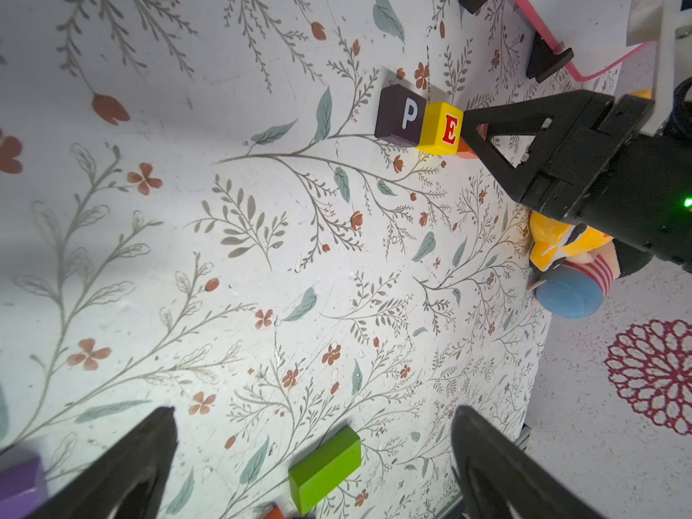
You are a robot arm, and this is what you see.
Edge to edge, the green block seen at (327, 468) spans 3 cm.
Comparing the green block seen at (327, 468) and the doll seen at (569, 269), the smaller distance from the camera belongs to the green block.
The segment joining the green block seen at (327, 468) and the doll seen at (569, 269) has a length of 40 cm.
